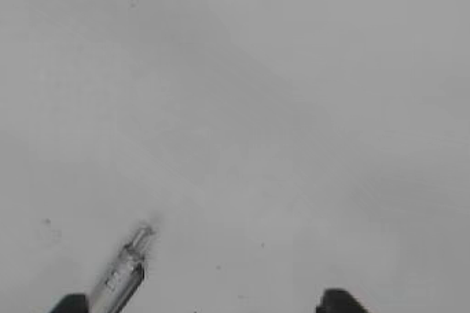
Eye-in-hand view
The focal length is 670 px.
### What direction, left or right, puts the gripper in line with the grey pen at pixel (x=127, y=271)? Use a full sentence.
In the photo, the grey pen at pixel (x=127, y=271) is found to the left of the gripper.

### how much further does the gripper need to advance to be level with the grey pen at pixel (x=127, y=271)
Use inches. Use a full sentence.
The grey pen at pixel (x=127, y=271) lies ahead of the gripper tips, along the gripper axis, by 6.2 inches.

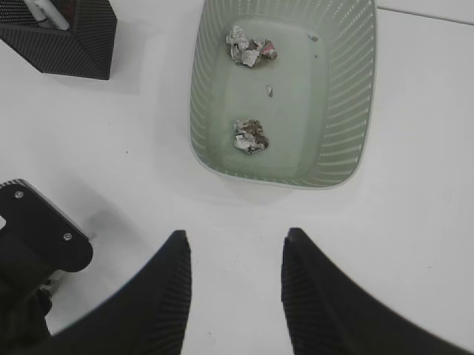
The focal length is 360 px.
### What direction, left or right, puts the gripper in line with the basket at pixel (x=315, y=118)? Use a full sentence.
In the photo, the basket at pixel (x=315, y=118) is found to the right of the gripper.

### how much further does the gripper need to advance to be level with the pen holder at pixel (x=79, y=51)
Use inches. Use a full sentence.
The pen holder lies ahead of the gripper tips, along the gripper axis, by 9.3 inches.

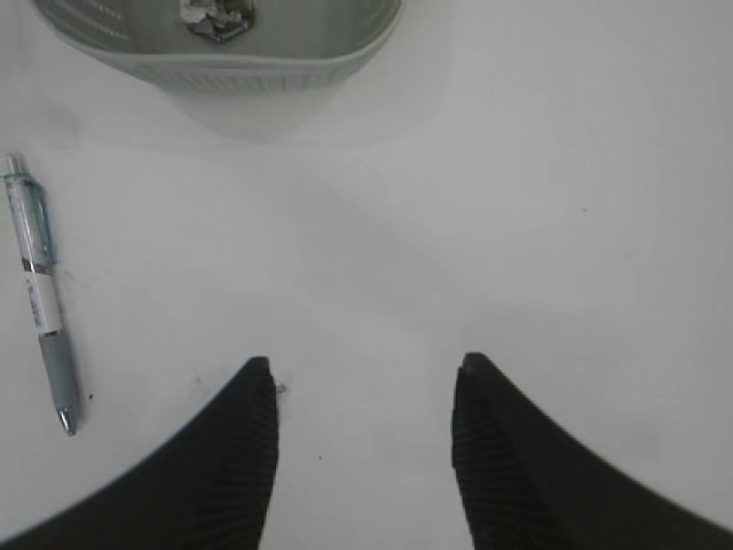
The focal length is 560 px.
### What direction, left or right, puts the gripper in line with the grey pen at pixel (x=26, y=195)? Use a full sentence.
In the photo, the grey pen is found to the left of the gripper.

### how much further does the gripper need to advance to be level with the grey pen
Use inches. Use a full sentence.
The grey pen lies ahead of the gripper tips, along the gripper axis, by 7.3 inches.

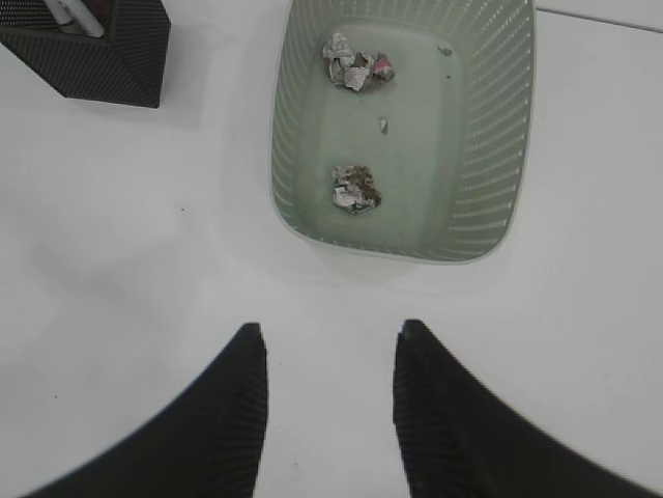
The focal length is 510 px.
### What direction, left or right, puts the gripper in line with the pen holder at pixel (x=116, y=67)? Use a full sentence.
In the photo, the pen holder is found to the left of the gripper.

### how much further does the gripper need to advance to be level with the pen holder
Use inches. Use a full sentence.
The pen holder lies ahead of the gripper tips, along the gripper axis, by 9.4 inches.

